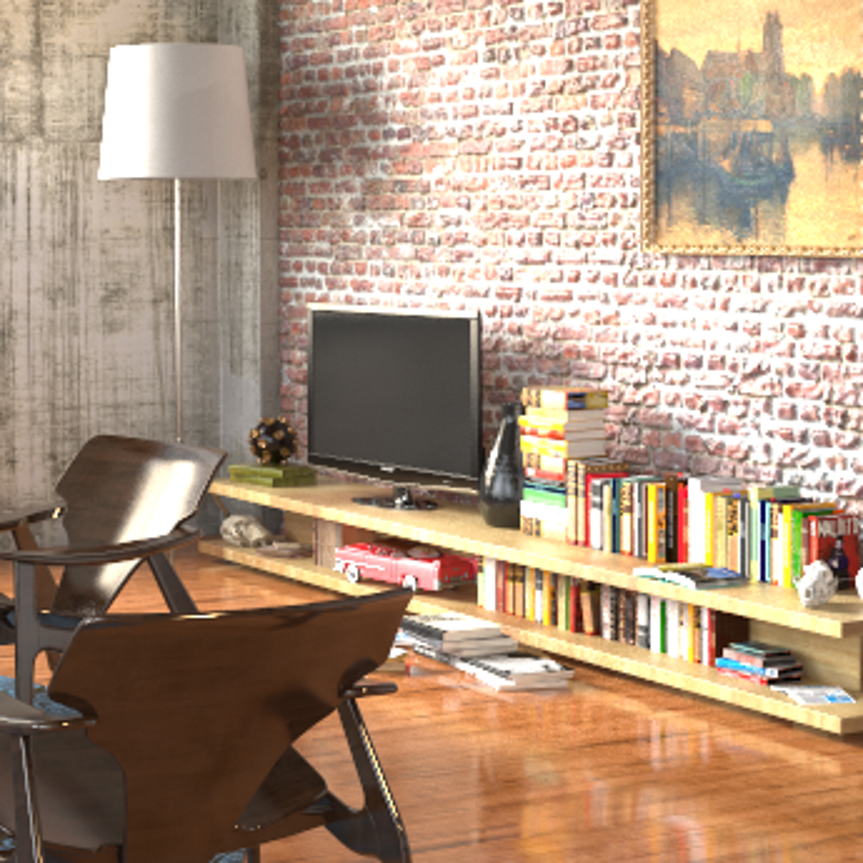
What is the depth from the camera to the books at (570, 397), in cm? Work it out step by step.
Opposite edges: (521, 397), (608, 400)
Real size parallel to the image plane ≈ 31.2 cm
Size in pixels = √((608 − 521)² + (400 − 397)²) = 87 px
Focal length ≈ 2220 px
Depth = focal length × real size / size in pixels = 2220 × 31.2 / 87 = 796.1 cm
